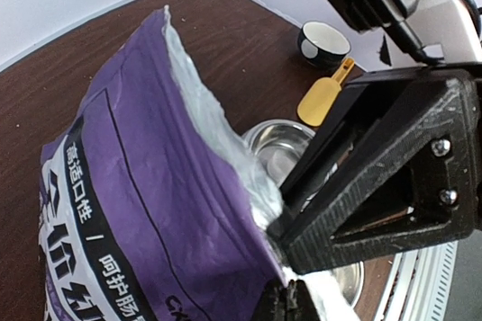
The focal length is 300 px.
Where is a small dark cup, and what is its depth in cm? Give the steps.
Location: (323, 46)
Edges: (300, 31), (343, 59)
Span in pixels = √((343 - 300)² + (59 - 31)²) = 51 px
Actual span ≈ 10.5 cm
Distance = focal length × actual span / span in pixels = 300 × 10.5 / 51 = 61.8 cm
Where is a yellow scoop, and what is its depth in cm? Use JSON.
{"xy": [315, 104], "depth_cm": 53.7}
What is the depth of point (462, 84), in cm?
8.9
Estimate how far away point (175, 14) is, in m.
0.58
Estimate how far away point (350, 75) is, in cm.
66.9
